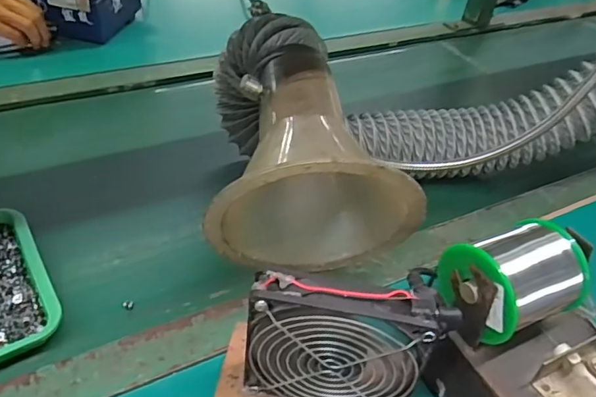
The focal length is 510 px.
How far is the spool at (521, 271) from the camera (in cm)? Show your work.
Edge pixels: (446, 305), (579, 238)
Real span: about 10.6 cm
Apparent span = sqrt((579 - 446)^2 + (305 - 238)^2) = 149 px
Distance = focal length * real span / apparent span = 510 * 10.6 / 149 = 36.3 cm
